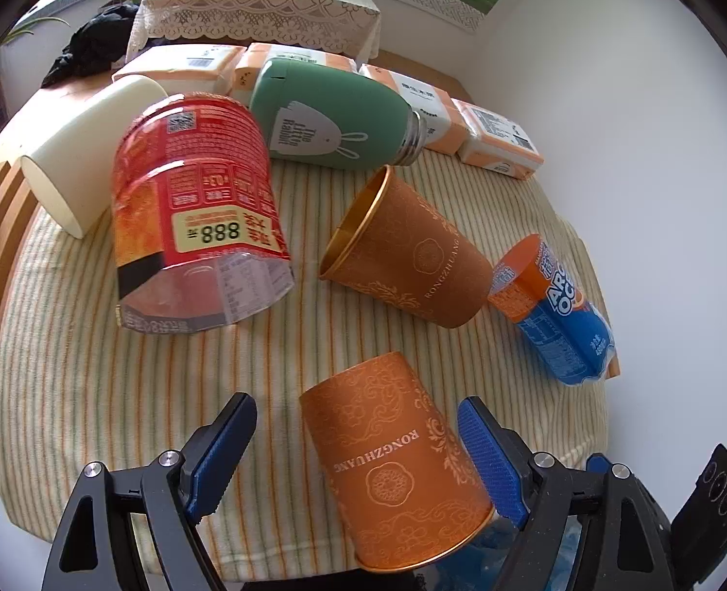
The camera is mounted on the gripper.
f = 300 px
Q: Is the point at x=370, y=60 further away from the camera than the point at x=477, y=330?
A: yes
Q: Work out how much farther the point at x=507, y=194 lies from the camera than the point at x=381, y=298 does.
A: 15 cm
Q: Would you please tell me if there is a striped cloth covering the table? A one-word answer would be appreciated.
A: Yes
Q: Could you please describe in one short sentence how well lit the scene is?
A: The scene is well lit, with soft, even light across the tabletop.
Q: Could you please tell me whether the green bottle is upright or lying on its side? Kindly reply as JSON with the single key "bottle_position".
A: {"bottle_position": "lying on its side"}
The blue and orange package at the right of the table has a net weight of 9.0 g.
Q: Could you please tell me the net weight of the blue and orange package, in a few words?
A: It is 9.0 g.
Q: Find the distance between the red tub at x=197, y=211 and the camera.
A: 9 cm
